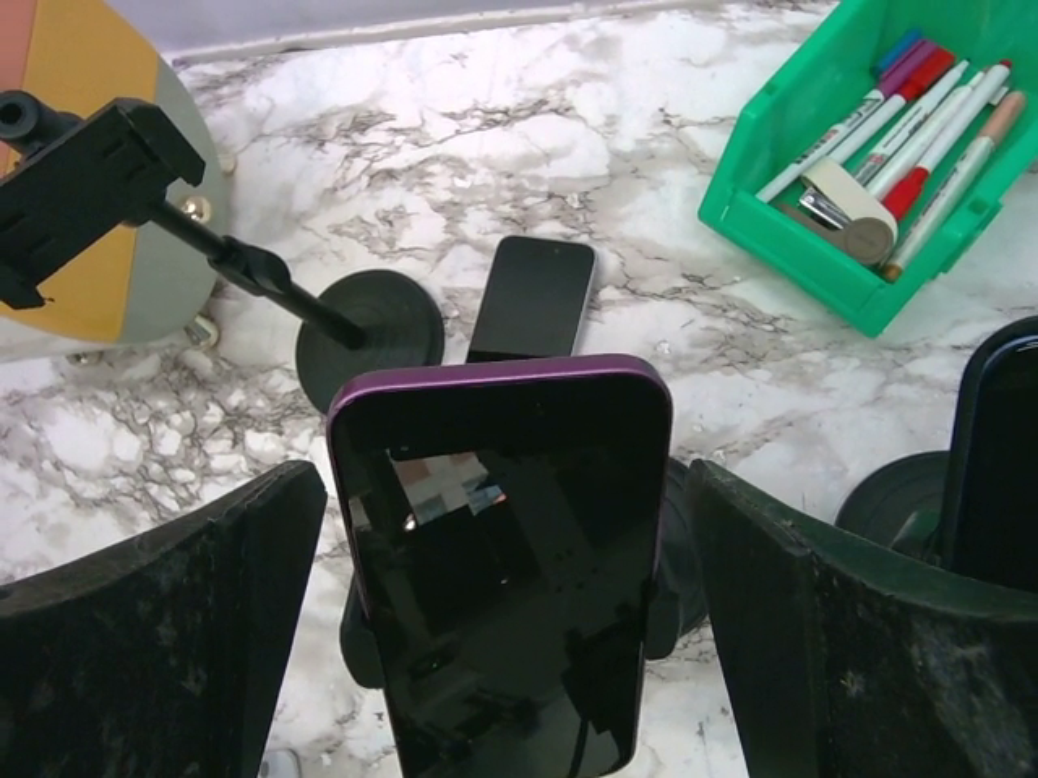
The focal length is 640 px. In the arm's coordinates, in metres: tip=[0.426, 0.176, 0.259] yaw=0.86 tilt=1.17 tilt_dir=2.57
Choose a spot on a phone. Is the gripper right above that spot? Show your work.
Phone: at (498, 551)
Spot straight below the gripper: (498, 476)
Offset right in the picture ≈ 0.000 m
Offset up in the picture ≈ -0.017 m
Picture right, in the arm's axes = (cos(yaw), sin(yaw)) = (cos(0.86), sin(0.86)) = (0.652, 0.758)
Picture up, in the arm's axes = (-sin(yaw), cos(yaw)) = (-0.758, 0.652)
Move = offset right × picture right + offset up × picture up = 0.000 × (0.652, 0.758) + (-0.017) × (-0.758, 0.652) = (0.013, -0.011) m
Goal = tip + move = (0.426, 0.176) + (0.013, -0.011) = (0.439, 0.165) m
Distance to move = √(0.013² + (-0.011)²) = 0.017 m
Lined up (within 0.02 m)? 0.017 < 0.02, so yes
